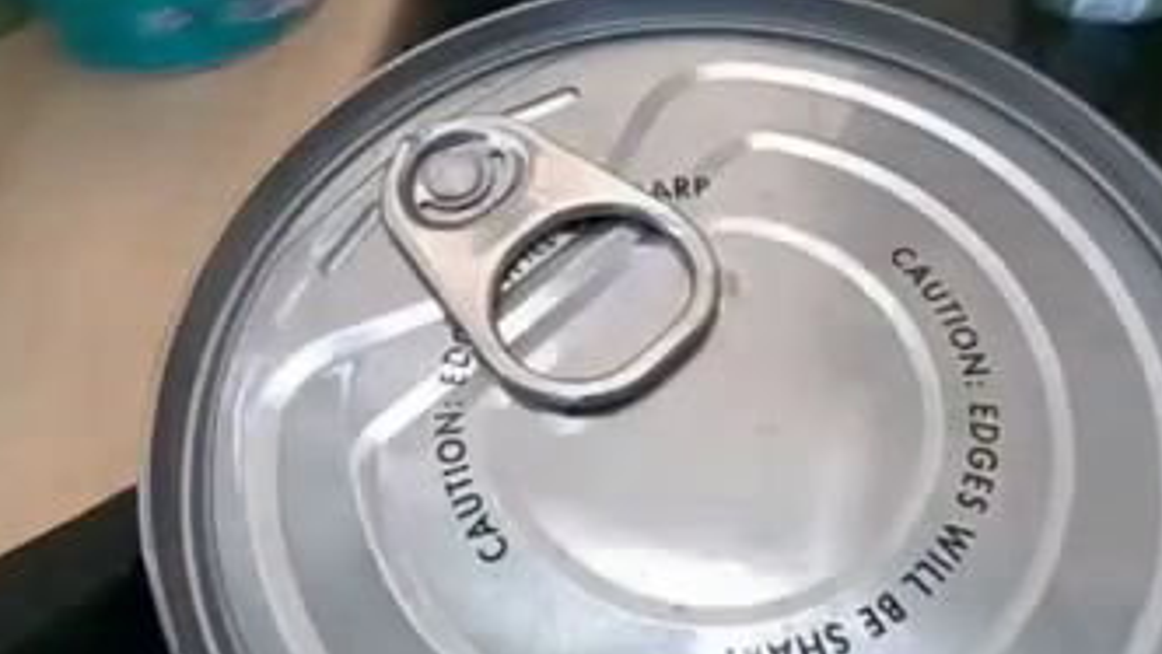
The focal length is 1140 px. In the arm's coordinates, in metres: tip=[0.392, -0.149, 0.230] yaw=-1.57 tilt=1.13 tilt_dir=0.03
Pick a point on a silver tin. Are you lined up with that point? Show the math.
Silver tin: pixel (726, 459)
Going straight down, the gripper lands at: (698, 491)
Gap right in the picture: about 0.001 m
Gap up in the picture: about -0.011 m, ignoring height (the point only appears above the landing spot because of the viewpoint)
Picture right, in the arm's axes = (cos(yaw), sin(yaw)) = (cos(-1.57), sin(-1.57)) = (0.001, -1.000)
Picture up, in the arm's axes = (-sin(yaw), cos(yaw)) = (1.000, 0.001)
Move = gap right * picture right + gap up * picture up = 0.001 * (0.001, -1.000) + (-0.011) * (1.000, 0.001) = (-0.011, -0.001) m
Target = tip + move = (0.392, -0.149) + (-0.011, -0.001) = (0.381, -0.150) m
Length of the move = sqrt((-0.011)^2 + (-0.001)^2) = 0.011 m
Lined up (within 0.02 m)? 0.011 < 0.02, so yes
